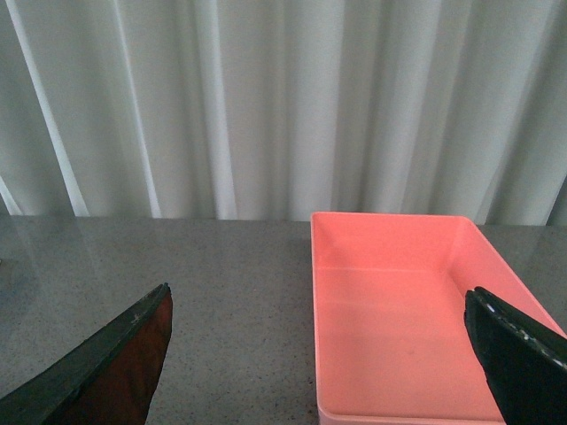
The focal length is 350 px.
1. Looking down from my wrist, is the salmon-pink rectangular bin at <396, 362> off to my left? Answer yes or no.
No
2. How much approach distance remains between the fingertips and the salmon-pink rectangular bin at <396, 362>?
Approximately 0.211 meters.
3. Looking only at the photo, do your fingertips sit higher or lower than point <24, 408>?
Higher.
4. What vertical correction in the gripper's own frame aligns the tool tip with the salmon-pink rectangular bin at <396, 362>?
Down by 0.305 meters.
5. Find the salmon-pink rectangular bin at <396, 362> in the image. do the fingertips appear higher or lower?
Higher.
